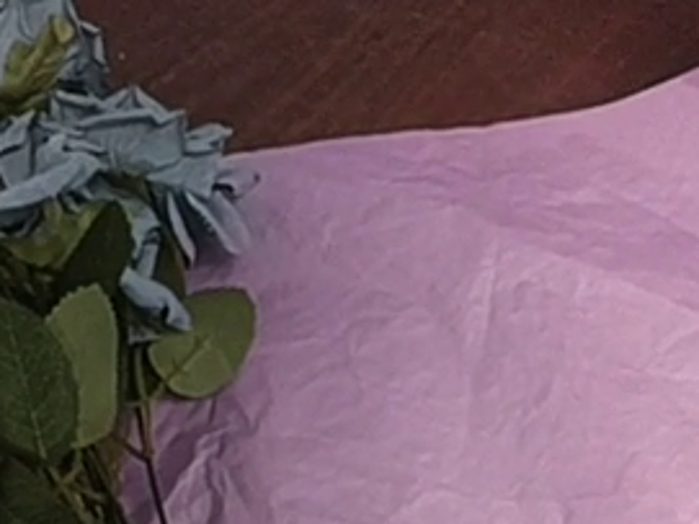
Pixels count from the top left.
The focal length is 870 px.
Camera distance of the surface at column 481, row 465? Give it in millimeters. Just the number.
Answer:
275
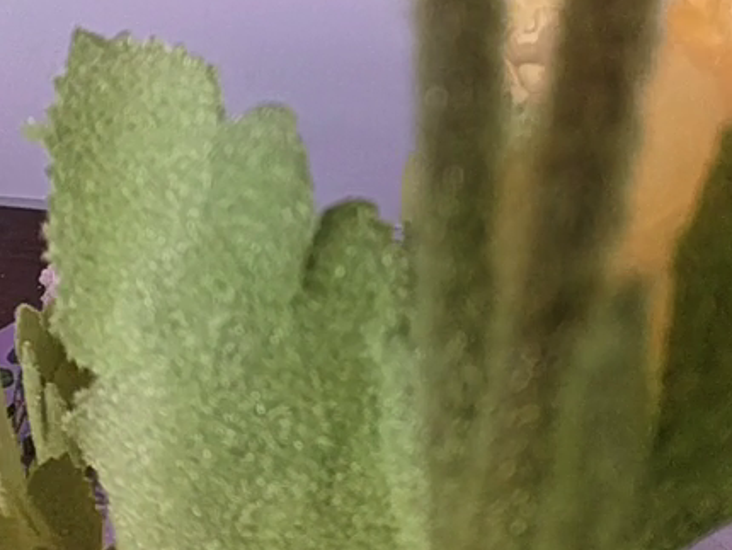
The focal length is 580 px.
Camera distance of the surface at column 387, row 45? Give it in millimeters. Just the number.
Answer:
520
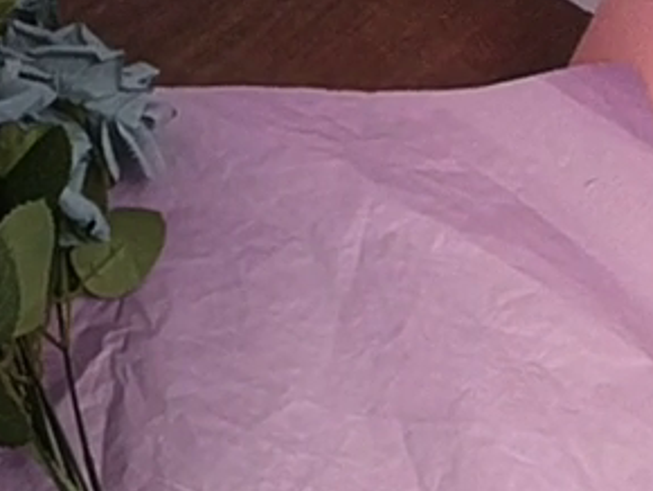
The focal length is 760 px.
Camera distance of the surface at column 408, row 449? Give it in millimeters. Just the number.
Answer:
283
